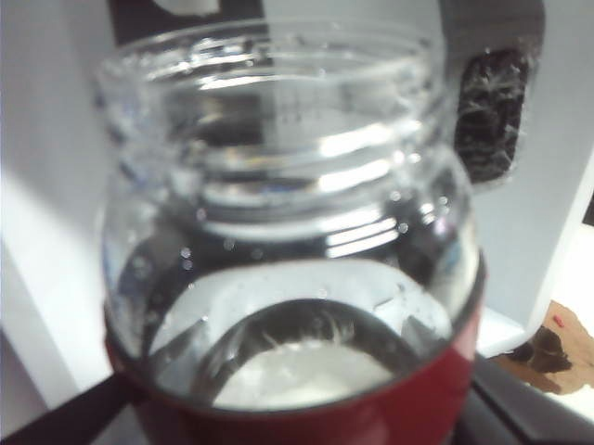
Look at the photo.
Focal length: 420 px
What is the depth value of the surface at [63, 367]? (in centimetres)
17 centimetres

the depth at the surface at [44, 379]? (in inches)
6 inches

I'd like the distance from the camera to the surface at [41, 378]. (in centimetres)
16 centimetres

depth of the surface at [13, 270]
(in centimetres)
14 centimetres

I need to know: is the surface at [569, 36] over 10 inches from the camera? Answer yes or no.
no

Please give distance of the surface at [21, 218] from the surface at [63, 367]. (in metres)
0.07 metres

